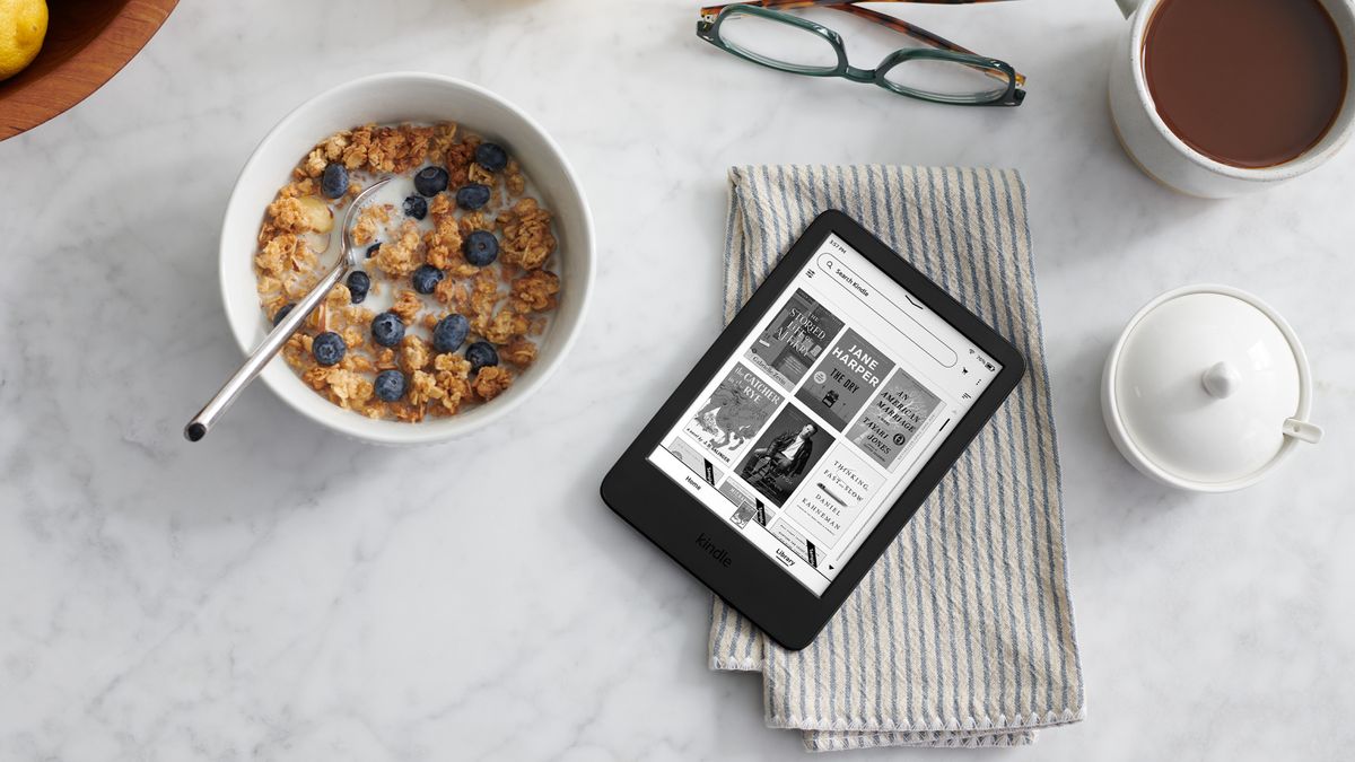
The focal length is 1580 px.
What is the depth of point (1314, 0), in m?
0.655
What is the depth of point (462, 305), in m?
0.666
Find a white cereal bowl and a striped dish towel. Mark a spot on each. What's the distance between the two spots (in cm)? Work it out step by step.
White cereal bowl: at (395, 110), depth: about 65.5 cm
Striped dish towel: at (967, 537), depth: about 68.2 cm
Difference across the image: about 30.0 cm
Depth difference = 68.2 - 65.5 = 2.7 cm
Distance = sqrt(difference across the image^2 + depth difference^2) = sqrt(30.0^2 + 2.7^2) = 30.1 cm
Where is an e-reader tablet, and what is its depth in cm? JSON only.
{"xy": [813, 427], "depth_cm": 67.6}
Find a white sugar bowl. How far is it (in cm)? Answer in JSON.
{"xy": [1207, 391], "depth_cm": 64.0}
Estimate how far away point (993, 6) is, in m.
0.705
